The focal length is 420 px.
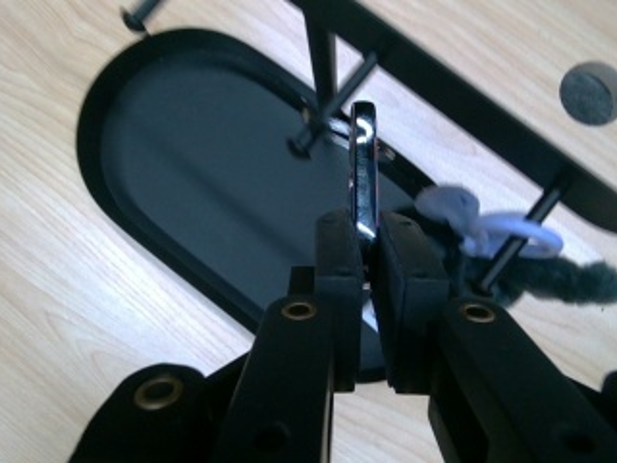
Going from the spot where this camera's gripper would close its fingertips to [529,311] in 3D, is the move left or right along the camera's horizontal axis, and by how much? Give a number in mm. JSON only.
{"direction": "right", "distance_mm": 143}

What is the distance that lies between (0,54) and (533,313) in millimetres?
444

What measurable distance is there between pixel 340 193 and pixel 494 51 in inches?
6.24

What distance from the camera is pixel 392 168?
30.0 centimetres

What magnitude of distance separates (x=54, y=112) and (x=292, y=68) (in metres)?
0.184

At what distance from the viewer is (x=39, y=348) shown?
0.314 m

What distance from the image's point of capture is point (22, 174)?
0.325 meters

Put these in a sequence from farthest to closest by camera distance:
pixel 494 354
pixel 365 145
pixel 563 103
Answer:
pixel 563 103 → pixel 365 145 → pixel 494 354

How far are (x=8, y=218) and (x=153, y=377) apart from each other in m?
0.332

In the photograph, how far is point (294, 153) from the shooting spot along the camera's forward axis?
0.308 metres

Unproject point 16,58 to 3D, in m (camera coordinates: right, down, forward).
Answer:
(-0.224, -0.133, 0.331)

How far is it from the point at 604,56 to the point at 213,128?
0.973 ft

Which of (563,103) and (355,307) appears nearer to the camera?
(355,307)

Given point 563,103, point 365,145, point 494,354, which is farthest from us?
point 563,103

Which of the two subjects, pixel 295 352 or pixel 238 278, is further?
pixel 238 278

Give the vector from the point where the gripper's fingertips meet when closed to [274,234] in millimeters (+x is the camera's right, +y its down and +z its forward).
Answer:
(-38, -6, 194)

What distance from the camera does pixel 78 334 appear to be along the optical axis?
12.32 inches

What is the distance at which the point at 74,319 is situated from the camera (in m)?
0.314

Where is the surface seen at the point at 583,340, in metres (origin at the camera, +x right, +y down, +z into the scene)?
(0.196, 0.078, 0.286)

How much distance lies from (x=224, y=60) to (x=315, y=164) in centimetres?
10.5

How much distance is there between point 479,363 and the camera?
59 mm

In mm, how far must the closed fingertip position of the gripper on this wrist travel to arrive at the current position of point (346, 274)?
35

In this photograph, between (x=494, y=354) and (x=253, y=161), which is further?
(x=253, y=161)

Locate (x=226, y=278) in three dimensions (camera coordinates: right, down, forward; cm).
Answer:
(-5.9, 3.4, 30.6)

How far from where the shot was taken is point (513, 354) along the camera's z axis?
61 millimetres

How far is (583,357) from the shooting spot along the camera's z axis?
0.285 metres

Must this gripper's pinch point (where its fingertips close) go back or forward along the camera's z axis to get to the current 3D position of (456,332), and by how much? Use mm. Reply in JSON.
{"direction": "back", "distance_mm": 45}
